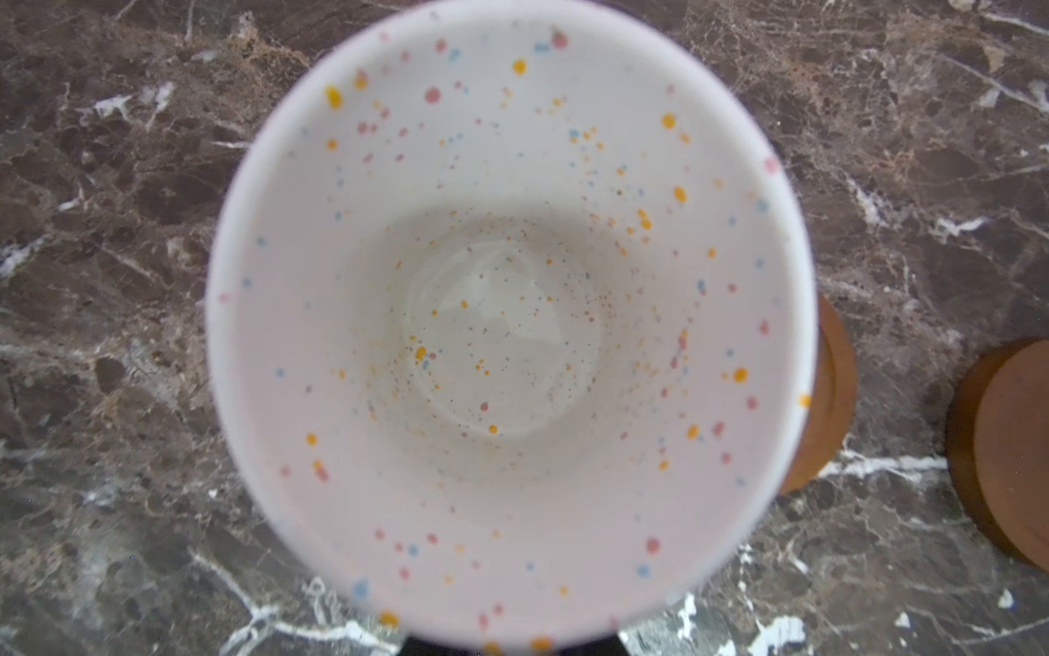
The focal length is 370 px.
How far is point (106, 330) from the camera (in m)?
0.191
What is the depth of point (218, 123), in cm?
20.1
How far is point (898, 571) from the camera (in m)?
0.180
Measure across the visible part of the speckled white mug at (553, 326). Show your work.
Physical span ≈ 8.8 cm
Edge pixels: (207, 326), (816, 326)
Span in the image = 816 − 207 = 609 px
